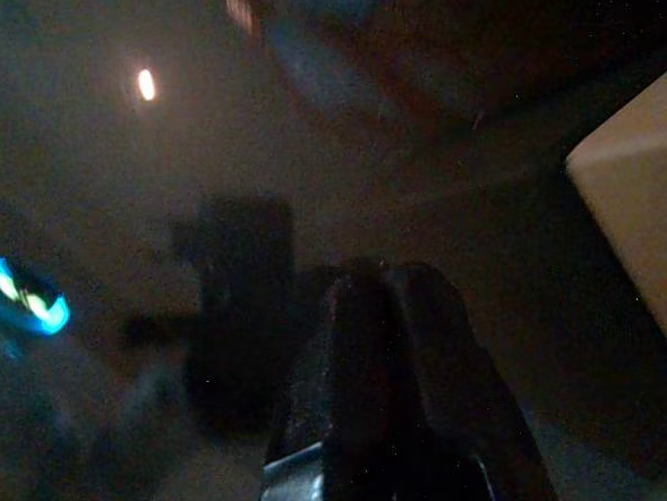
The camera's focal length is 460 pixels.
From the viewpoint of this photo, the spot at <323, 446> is 0.056 m away.
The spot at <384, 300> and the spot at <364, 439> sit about 0.029 m from each other.
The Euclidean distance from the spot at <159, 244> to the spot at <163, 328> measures 0.020 m.
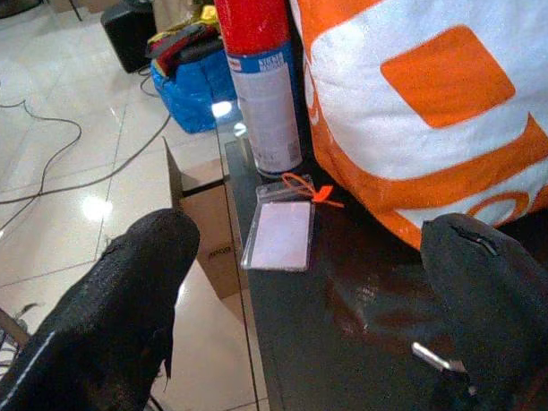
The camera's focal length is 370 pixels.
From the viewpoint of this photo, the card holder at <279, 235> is 0.357 m away.
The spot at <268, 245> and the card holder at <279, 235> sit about 0.015 m from each other.
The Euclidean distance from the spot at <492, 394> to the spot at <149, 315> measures 0.068 m.
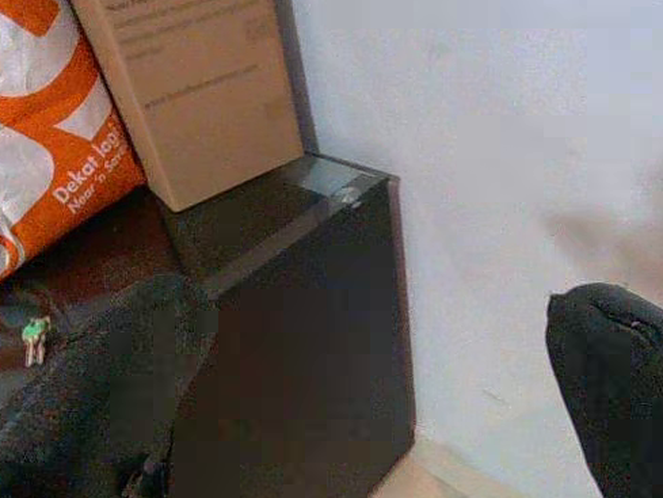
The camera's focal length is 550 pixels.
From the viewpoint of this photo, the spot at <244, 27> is 0.552 m away.
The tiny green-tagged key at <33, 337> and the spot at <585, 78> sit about 0.507 m from each other.
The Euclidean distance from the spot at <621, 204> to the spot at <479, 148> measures 0.139 m.
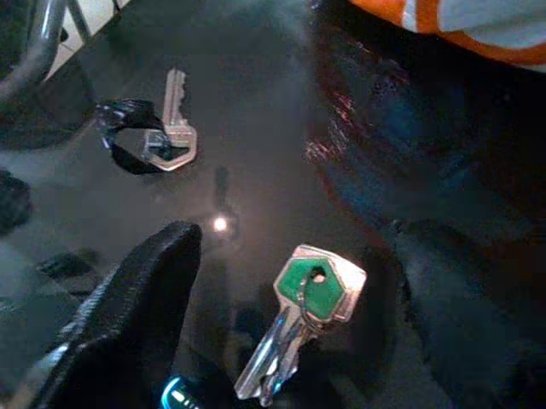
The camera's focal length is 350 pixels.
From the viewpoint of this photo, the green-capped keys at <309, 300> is 0.111 m away.
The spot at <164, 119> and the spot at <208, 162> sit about 0.025 m from each other.
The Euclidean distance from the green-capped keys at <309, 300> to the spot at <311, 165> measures 0.055 m.
